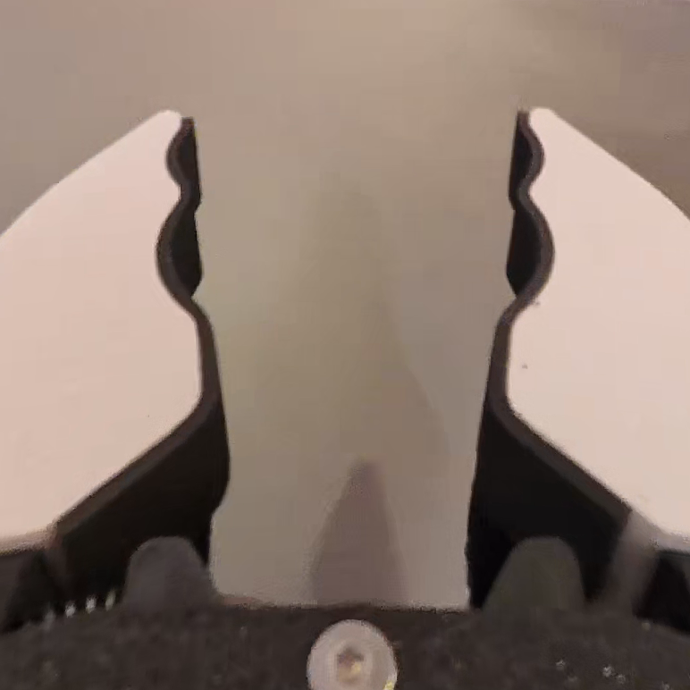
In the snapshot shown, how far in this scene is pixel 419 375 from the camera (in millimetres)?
211

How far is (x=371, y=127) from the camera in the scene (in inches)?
9.34

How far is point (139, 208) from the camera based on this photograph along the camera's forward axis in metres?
0.098

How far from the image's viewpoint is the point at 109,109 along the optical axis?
21.2cm

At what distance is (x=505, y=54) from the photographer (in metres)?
0.270

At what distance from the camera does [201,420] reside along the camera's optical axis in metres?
0.075

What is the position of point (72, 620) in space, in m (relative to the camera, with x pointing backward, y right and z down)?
(-0.058, -0.019, 0.018)

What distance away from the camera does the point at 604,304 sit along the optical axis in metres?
0.084

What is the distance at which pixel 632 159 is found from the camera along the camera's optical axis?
10.56 inches

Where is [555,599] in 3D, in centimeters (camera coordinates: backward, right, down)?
(-6.2, 1.7, 1.8)

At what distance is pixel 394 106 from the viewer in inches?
9.60
